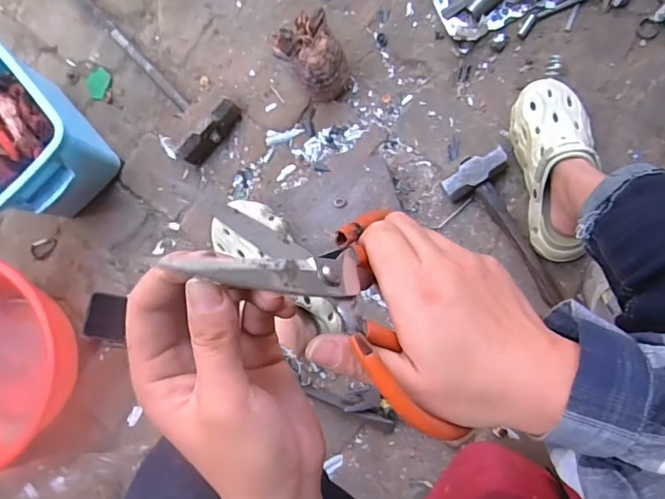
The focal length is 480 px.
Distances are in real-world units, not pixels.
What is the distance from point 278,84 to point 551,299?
56.0 centimetres

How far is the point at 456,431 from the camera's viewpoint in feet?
0.759

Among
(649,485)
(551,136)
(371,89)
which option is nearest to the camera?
(649,485)

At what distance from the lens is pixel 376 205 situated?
72.3 centimetres

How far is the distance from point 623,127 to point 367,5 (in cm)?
44.0

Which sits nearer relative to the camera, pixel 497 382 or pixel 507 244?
pixel 497 382

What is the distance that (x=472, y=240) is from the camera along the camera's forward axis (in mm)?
725

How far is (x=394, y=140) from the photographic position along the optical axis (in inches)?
30.69

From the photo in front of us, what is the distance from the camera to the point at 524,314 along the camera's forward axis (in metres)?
0.239

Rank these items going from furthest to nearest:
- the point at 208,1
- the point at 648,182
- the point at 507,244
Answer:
the point at 208,1, the point at 507,244, the point at 648,182

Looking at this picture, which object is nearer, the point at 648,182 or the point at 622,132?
the point at 648,182

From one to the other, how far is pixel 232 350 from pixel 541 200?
55.8 cm

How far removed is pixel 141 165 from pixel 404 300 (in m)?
0.774

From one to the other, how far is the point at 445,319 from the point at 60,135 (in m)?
0.722

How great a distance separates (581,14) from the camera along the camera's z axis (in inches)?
27.38

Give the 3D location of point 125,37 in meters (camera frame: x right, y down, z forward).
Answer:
(-0.338, -0.350, 0.920)

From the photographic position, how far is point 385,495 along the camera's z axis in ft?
2.394

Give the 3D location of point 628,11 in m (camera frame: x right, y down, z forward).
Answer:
(0.430, -0.341, 0.672)

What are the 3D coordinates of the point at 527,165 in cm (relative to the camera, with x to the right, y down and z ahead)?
(28.6, -11.9, 67.2)

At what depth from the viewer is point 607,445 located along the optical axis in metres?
0.208

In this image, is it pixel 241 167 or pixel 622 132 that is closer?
pixel 622 132

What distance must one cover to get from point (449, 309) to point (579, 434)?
0.287 ft

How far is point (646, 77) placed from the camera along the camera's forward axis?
655mm
